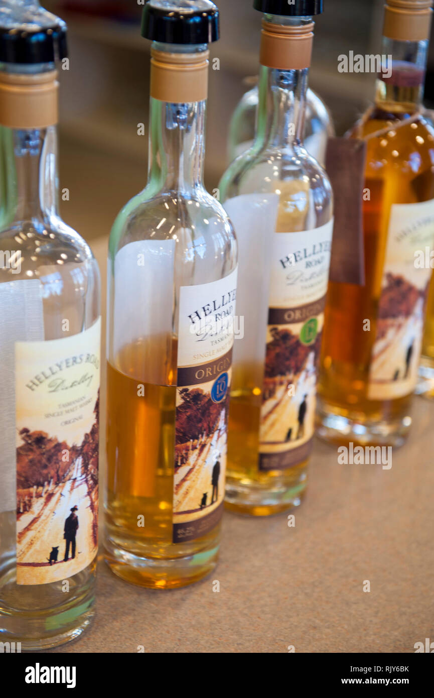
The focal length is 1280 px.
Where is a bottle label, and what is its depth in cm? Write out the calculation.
Location: (201, 405)
Edges: (193, 540), (212, 282)
Span in the image = sqrt((212 - 193)^2 + (540 - 282)^2) = 259 px
Physical span ≈ 15.1 cm
Distance = focal length * physical span / span in the image = 1280 * 15.1 / 259 = 74.6 cm
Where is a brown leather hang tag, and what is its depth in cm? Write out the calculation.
Location: (346, 209)
Edges: (345, 139), (348, 282)
Span in the image = sqrt((348 - 345)^2 + (282 - 139)^2) = 143 px
Physical span ≈ 9.8 cm
Distance = focal length * physical span / span in the image = 1280 * 9.8 / 143 = 87.7 cm
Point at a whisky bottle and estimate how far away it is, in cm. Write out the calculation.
Location: (312, 123)
Edges: (231, 122), (333, 126)
Span in the image = sqrt((333 - 231)^2 + (126 - 122)^2) = 102 px
Physical span ≈ 7.7 cm
Distance = focal length * physical span / span in the image = 1280 * 7.7 / 102 = 96.6 cm
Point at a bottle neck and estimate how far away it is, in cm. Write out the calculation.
Location: (283, 80)
Edges: (278, 147), (289, 17)
Span in the image = sqrt((289 - 278)^2 + (147 - 17)^2) = 130 px
Physical span ≈ 7.9 cm
Distance = focal length * physical span / span in the image = 1280 * 7.9 / 130 = 77.8 cm
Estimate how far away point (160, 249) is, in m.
0.732
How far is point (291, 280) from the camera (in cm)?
79.7
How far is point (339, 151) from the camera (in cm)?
85.6
